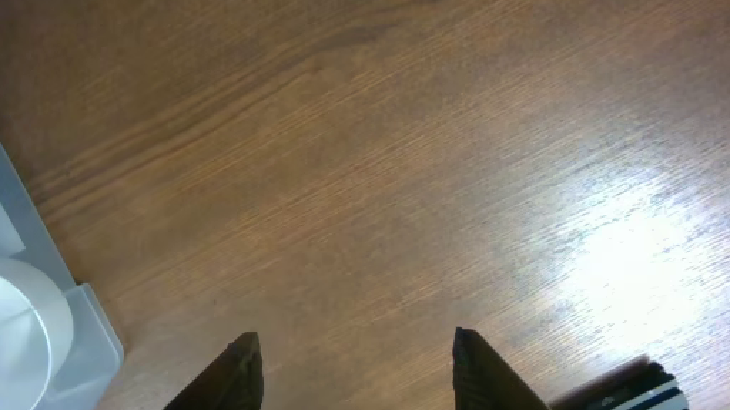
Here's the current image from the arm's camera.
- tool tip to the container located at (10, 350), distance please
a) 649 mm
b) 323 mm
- b) 323 mm
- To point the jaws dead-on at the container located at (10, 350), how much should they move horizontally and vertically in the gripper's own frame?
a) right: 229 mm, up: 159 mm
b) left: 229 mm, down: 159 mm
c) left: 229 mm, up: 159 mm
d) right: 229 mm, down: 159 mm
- b) left: 229 mm, down: 159 mm
